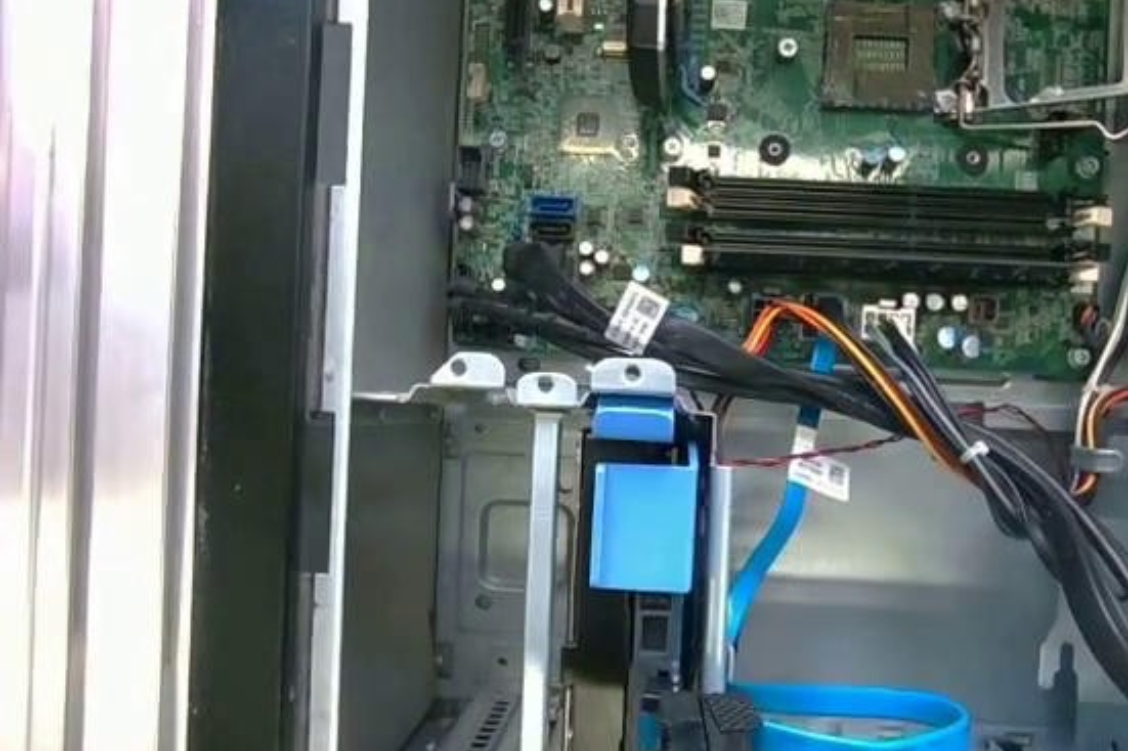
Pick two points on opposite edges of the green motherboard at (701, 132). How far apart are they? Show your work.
Physical span ≈ 24.2 cm
Opposite edges: (462, 122), (1102, 149)
Apparent span = √((1102 - 462)² + (149 - 122)²) = 641 px
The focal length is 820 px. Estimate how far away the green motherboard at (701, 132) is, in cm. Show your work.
Distance = focal length · physical span / apparent span = 820 · 24.2 / 641 = 31.0 cm
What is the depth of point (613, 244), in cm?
30.7
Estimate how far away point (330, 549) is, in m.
0.159
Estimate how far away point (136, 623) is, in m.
0.332
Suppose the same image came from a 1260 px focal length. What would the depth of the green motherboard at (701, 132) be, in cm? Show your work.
Distance = focal length · physical span / apparent span = 1260 · 24.2 / 641 = 47.6 cm
